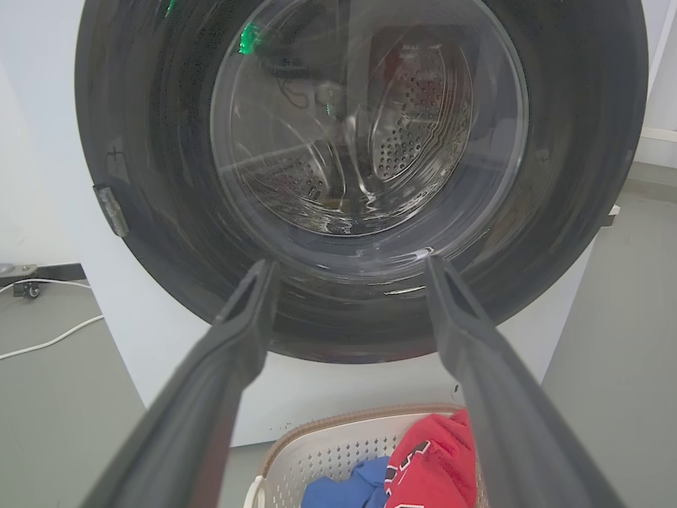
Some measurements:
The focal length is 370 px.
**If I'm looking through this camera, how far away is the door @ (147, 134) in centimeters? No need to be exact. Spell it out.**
thirty-two centimetres

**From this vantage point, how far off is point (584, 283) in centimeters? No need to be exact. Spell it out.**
ninety-two centimetres

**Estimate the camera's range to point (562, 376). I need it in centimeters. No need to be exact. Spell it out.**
sixty-nine centimetres

